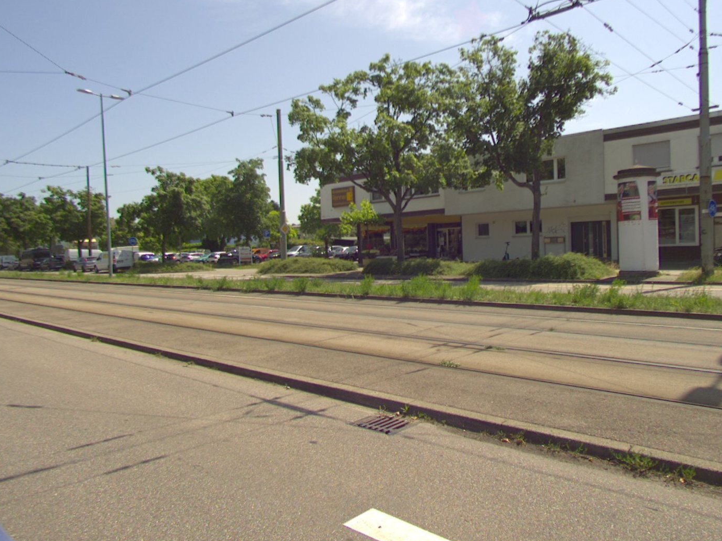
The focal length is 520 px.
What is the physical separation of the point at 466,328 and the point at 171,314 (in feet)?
26.1

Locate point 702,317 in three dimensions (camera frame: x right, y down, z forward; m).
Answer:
(6.05, 0.81, 8.95)

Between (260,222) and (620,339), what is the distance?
142 feet

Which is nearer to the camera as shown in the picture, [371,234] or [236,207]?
[371,234]

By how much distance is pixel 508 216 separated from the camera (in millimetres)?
32290

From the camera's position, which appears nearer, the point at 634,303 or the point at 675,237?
the point at 634,303

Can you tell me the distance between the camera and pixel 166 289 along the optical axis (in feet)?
74.1

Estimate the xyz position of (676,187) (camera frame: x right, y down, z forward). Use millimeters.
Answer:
(15133, -3877, 24127)

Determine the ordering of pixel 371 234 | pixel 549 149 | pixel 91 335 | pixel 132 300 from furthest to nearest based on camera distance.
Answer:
pixel 371 234, pixel 549 149, pixel 132 300, pixel 91 335

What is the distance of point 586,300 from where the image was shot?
10.6 meters

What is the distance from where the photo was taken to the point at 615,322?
924cm

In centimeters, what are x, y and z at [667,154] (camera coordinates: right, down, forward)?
(1487, -547, 2437)

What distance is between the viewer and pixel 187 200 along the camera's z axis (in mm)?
45084

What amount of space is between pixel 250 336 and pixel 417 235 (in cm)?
3570

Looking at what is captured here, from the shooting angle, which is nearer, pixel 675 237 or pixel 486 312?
pixel 486 312

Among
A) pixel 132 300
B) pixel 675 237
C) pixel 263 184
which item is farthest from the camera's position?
pixel 263 184

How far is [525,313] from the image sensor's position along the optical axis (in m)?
10.8

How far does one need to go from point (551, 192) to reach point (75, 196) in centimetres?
5305

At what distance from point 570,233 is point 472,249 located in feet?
21.4

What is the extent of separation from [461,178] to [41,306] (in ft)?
69.1

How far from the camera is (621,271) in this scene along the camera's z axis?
70.2 feet

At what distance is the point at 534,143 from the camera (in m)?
24.3

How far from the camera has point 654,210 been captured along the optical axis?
19.0 meters
